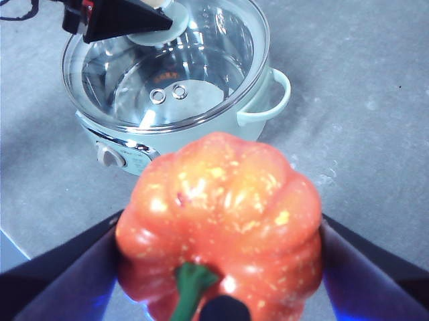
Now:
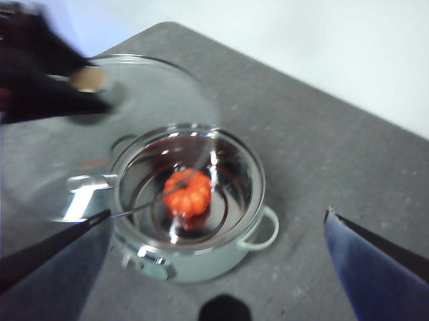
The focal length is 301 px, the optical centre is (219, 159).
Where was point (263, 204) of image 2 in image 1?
[269, 65]
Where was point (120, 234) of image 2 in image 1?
[87, 121]
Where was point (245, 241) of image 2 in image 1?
[247, 111]
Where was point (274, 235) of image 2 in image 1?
[285, 99]
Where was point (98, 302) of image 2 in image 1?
[88, 214]
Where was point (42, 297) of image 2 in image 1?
on the gripper
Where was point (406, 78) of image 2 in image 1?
out of view
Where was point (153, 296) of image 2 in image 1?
hidden
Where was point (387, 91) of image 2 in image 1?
out of view
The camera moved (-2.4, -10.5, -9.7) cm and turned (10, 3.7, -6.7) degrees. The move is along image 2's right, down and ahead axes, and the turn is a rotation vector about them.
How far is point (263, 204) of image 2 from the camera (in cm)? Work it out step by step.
Match in image 1: (269, 65)
Lens distortion: small
Without the rotation = (269, 65) rotated by (-10, -3.7, 6.7) degrees = (255, 126)
Shift in y = 126 - 204 = -78 px
Pixels from centre = 126 - 159 = -33 px
Depth = (focal length * move down - pixels from centre * move ahead) / shift = (301 * (-10.5) - (-33) * (-9.7)) / (-78) = (-3160.5 - 320.1) / (-78) = -3480.6 / (-78) = 44.6 cm
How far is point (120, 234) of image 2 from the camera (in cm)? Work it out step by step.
Match in image 1: (87, 121)
Lens distortion: small
Without the rotation = (87, 121) rotated by (-10, -3.7, 6.7) degrees = (67, 157)
Shift in y = 157 - 234 = -77 px
Pixels from centre = 157 - 159 = -2 px
Depth = (focal length * move down - pixels from centre * move ahead) / shift = (301 * (-10.5) - (-2) * (-9.7)) / (-77) = (-3160.5 - 19.4) / (-77) = -3179.9 / (-77) = 41.3 cm
